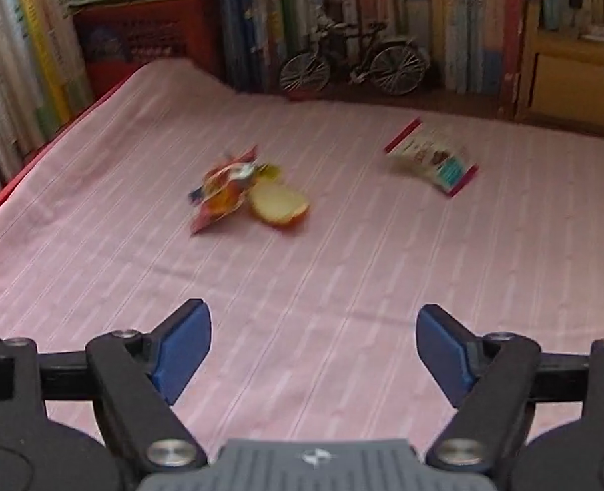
Q1. Can you tell me whether the model bicycle at [353, 60] or the spot at [62, 333] is closer to the camera?
A1. The spot at [62, 333]

Q2. Of the spot at [196, 68] and the spot at [301, 288], is the latter farther from the camera? True or false?
A2. False

Q3. Quick one: depth of the spot at [244, 131]? No need to be exact.
A3. 0.53 m

Q4. Estimate the distance from the camera to the spot at [10, 198]. No need to be exact.
A4. 0.44 m

Q5. The model bicycle at [353, 60] is how far from the spot at [244, 131]? No need to be exact.
A5. 0.15 m

Q6. distance from the spot at [485, 130] to the spot at [301, 288]? No need to be exact.
A6. 0.26 m

Q7. How far is the spot at [537, 61] from where the picture was taken? No need to be exact.
A7. 0.44 m

